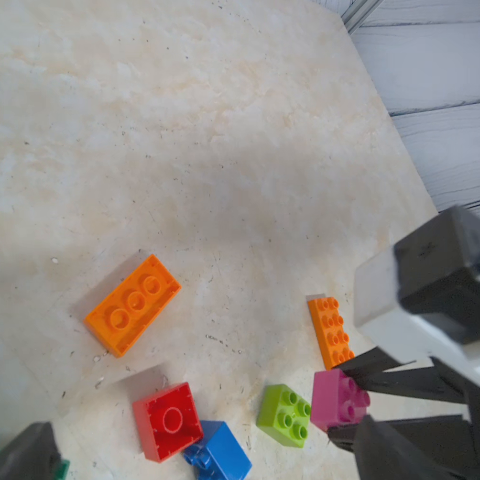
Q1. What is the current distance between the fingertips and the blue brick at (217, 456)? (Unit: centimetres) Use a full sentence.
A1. The gap between the jaw tips and the blue brick at (217, 456) is about 11 cm.

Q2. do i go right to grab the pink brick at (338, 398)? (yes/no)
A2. yes

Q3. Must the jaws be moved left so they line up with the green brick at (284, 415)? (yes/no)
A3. no

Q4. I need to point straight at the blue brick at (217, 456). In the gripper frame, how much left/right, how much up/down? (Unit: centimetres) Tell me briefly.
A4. Shift 1 cm to the right and 10 cm down.

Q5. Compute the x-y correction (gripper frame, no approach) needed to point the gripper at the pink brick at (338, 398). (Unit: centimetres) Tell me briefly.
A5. Go 8 cm to the right and 7 cm down.

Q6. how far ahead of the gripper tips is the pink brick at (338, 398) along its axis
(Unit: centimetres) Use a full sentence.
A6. Measured along the approach axis, the fingertips are short of the pink brick at (338, 398) by 7 cm.

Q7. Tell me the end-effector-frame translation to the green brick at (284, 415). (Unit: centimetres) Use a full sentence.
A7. Go 6 cm to the right, 12 cm down and 10 cm forward.

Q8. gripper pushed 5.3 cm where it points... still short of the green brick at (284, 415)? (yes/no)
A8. yes

